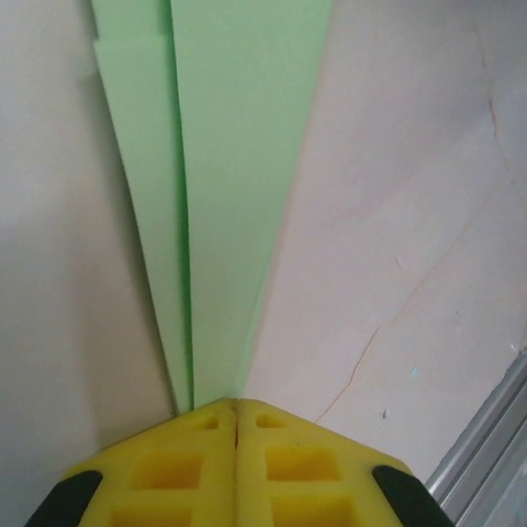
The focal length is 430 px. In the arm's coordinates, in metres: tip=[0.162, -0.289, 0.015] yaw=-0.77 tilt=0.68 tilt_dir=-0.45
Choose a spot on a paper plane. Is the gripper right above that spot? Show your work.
Paper plane: at (230, 198)
Spot straight below the gripper: (229, 417)
Offset right in the image ≈ 0.001 m
Offset up in the image ≈ 0.048 m
Image right, in the arm's axes = (cos(yaw), sin(yaw)) = (cos(-0.77), sin(-0.77)) = (0.718, -0.696)
Image up, in the arm's axes = (-sin(yaw), cos(yaw)) = (0.696, 0.718)
Move = offset right × image right + offset up × image up = 0.001 × (0.718, -0.696) + 0.048 × (0.696, 0.718) = (0.034, 0.034) m
New position = tip + move = (0.162, -0.289) + (0.034, 0.034) = (0.196, -0.255) m
Length of the move = √(0.034² + 0.034²) = 0.048 m
Lined up (within 0.02 m)? 0.048 ≥ 0.02, so no
